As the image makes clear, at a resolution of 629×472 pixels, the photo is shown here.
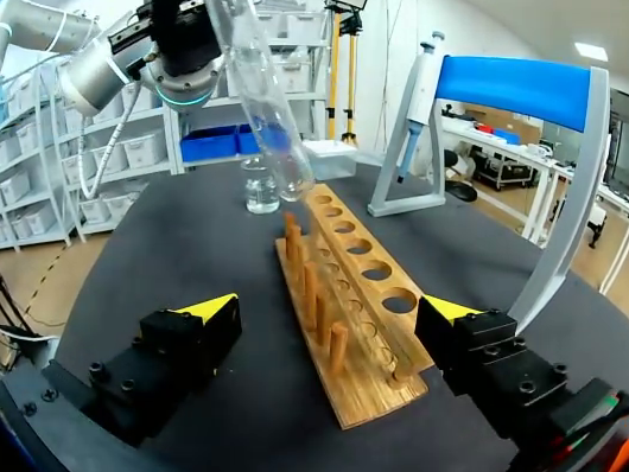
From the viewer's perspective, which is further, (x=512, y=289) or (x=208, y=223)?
(x=208, y=223)

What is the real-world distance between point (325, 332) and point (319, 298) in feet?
0.126

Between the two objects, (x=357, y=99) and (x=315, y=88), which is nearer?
(x=315, y=88)

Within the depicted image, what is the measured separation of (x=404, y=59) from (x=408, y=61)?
6.7cm

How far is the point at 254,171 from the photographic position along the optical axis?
37.8cm

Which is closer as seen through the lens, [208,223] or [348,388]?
[348,388]

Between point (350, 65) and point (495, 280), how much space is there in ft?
6.573

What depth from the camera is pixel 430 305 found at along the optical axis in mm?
92

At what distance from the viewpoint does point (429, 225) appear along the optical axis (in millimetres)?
376

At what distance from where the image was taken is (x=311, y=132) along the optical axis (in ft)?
7.348

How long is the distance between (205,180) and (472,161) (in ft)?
10.140

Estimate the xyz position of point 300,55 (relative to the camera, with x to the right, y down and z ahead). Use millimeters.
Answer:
(-109, -1167, 1319)

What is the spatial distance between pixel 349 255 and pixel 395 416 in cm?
13.2

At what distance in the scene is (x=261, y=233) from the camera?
0.370m

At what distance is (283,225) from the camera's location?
0.387 meters

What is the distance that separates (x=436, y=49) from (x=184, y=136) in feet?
6.594

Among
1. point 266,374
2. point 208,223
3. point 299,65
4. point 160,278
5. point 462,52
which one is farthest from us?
point 462,52

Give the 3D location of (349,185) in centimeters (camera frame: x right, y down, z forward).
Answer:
(7.5, -10.8, 52.8)

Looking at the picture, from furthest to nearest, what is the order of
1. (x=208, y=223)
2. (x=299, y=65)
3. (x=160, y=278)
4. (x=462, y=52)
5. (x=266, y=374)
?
(x=462, y=52) > (x=299, y=65) > (x=208, y=223) > (x=160, y=278) > (x=266, y=374)

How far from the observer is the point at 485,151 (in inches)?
100.66

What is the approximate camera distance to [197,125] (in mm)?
1956

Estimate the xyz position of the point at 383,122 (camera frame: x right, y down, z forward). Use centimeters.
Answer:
(74.1, -121.1, 242.2)

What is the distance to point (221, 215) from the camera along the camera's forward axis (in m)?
0.419
